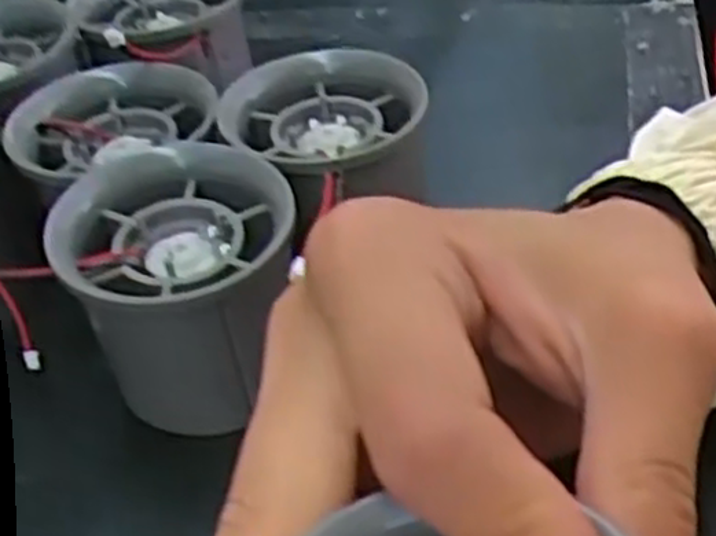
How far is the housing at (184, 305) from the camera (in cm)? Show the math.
Edge pixels: (176, 141), (176, 434)
True span ≈ 7.3 cm
Span in the image = 434 - 141 = 293 px
Focal length ≈ 1000 px
Depth = focal length · true span / span in the image = 1000 · 7.3 / 293 = 24.9 cm
